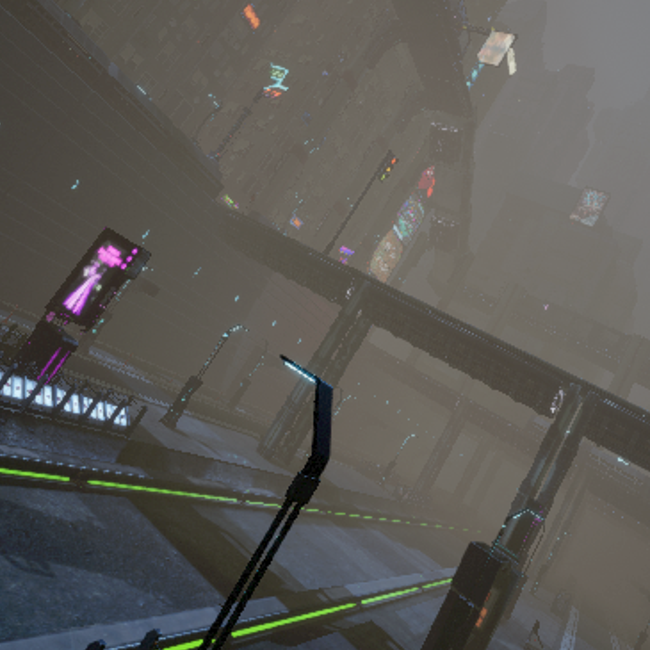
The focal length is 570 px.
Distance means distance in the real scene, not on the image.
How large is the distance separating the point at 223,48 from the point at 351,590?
4155cm

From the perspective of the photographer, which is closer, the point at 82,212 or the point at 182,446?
the point at 182,446

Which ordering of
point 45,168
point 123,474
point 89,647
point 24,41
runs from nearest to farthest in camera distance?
point 89,647
point 123,474
point 24,41
point 45,168

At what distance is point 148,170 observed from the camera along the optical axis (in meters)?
34.5

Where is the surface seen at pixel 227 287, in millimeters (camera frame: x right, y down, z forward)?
(-7779, -3311, 45662)

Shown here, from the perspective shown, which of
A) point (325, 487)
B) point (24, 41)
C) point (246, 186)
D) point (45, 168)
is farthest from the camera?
point (246, 186)

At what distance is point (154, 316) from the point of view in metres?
40.7

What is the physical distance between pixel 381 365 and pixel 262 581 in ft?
167

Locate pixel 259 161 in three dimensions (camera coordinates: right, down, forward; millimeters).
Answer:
(-6612, -16621, 55201)

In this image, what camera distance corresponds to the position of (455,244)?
76.1m

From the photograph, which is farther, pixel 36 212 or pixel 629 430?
pixel 36 212

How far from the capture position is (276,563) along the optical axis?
23597 millimetres

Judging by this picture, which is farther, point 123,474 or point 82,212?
point 82,212

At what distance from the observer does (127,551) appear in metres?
17.2

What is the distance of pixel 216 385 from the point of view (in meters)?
50.5

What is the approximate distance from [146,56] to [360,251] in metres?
34.4

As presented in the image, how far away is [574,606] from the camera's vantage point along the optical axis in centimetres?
6074

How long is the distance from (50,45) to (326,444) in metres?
29.5

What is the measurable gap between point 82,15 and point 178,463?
30.5m

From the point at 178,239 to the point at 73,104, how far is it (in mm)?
12112

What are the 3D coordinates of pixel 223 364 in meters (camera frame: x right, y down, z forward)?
(-8.60, 2.87, 49.92)

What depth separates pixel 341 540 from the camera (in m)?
33.2

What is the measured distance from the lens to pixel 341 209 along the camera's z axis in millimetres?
60514
